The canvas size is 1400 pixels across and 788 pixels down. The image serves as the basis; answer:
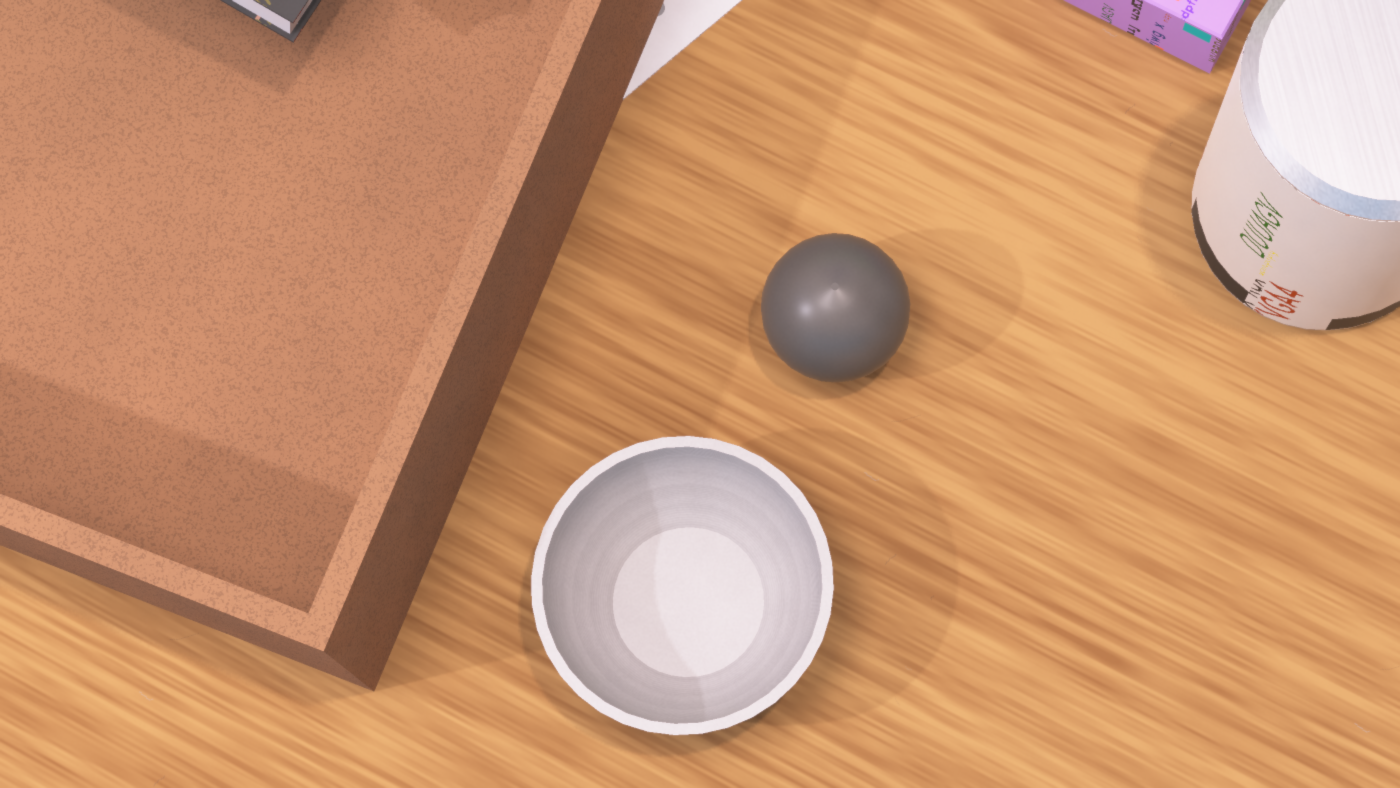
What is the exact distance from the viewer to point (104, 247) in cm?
79.5

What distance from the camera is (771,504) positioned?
29.42 inches

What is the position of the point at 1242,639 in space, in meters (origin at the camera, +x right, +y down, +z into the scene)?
(0.154, 0.070, 0.749)

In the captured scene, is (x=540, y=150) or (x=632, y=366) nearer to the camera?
(x=540, y=150)

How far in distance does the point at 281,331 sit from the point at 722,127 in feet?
0.48

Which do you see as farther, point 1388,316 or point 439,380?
point 1388,316

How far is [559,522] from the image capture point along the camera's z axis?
736 mm

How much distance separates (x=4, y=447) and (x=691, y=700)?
218 mm

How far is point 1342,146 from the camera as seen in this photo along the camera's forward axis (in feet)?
2.19

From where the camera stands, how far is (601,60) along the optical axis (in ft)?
2.47

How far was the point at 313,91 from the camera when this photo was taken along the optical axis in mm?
803

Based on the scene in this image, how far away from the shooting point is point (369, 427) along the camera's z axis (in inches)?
30.55

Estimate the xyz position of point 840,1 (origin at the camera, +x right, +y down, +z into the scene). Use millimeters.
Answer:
(43, -119, 804)

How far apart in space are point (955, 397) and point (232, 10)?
0.25 metres

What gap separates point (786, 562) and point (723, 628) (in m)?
0.03

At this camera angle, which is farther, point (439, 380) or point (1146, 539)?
point (1146, 539)

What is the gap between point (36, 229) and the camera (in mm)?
797

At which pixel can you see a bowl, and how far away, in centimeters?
(682,585), 75.8 centimeters
